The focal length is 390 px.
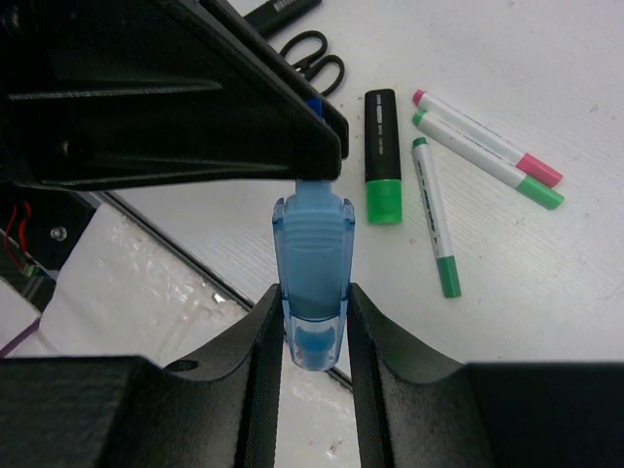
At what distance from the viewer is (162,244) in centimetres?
33.4

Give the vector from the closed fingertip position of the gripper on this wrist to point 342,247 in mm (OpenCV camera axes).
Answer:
(9, -16, -20)

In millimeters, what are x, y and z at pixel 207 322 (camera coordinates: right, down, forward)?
(-93, 68, 318)

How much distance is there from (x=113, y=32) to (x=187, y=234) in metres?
0.26

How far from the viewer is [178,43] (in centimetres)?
8.8

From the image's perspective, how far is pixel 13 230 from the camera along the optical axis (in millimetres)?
357

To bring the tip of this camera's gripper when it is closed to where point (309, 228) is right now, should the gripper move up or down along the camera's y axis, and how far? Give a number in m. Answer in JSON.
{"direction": "up", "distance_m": 0.022}

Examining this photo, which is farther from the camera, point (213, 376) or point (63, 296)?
point (63, 296)

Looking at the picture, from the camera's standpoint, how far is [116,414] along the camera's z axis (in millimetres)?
32

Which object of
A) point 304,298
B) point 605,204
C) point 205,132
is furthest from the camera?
point 605,204

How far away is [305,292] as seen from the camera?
13.4cm

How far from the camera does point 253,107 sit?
9.4cm

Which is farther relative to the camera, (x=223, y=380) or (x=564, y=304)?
(x=564, y=304)

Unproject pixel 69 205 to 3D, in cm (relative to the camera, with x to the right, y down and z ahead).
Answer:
(-22.8, -3.2, 34.6)

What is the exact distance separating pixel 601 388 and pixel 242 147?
3.51 inches

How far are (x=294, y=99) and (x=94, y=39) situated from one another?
0.159 feet

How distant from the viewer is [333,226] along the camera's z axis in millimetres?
125

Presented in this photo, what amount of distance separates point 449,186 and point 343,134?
201 mm

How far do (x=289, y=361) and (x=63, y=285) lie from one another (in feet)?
0.74

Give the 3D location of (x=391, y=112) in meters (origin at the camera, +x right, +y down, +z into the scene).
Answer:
(0.055, -0.097, 0.293)

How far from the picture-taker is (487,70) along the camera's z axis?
0.953 feet

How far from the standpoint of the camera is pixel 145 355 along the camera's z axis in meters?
0.33

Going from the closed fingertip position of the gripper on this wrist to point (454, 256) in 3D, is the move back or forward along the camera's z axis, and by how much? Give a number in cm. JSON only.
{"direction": "forward", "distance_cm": 13.8}

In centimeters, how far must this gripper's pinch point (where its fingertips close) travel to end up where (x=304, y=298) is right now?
1.5

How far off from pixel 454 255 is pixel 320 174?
8.34 inches

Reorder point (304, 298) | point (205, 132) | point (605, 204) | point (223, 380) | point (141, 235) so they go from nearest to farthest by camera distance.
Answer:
point (223, 380), point (205, 132), point (304, 298), point (605, 204), point (141, 235)

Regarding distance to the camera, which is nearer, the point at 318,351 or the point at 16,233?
the point at 318,351
